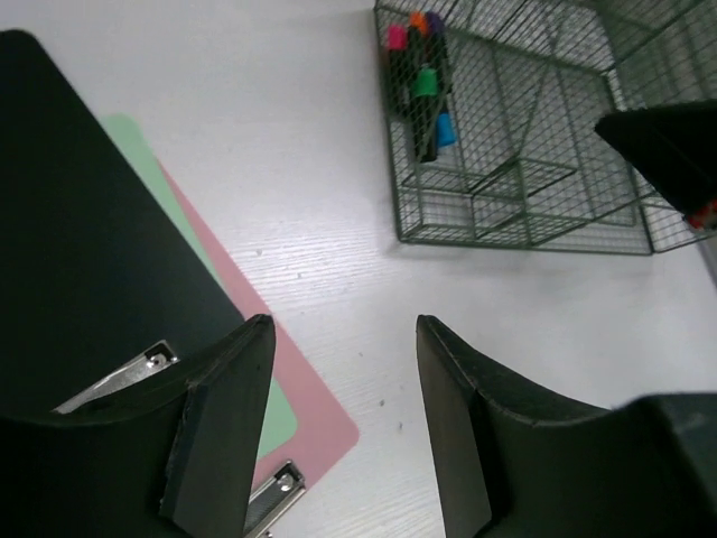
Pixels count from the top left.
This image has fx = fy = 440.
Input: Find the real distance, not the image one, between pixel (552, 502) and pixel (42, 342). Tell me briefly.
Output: roughly 35.4 centimetres
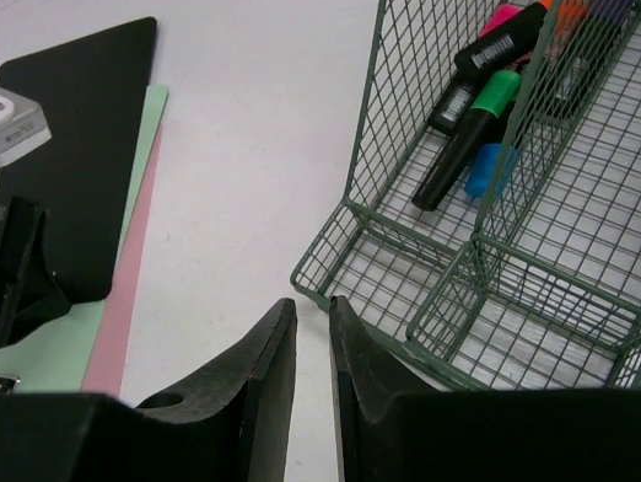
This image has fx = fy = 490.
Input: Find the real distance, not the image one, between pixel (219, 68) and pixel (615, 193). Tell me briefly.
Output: roughly 34.9 centimetres
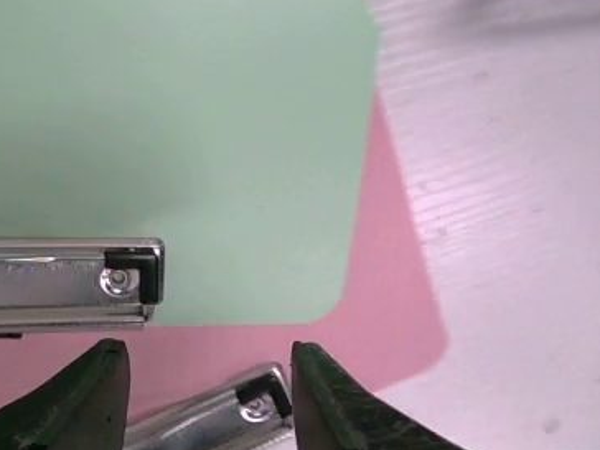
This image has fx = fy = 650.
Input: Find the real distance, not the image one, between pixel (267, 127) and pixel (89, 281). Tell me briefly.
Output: roughly 7.0 centimetres
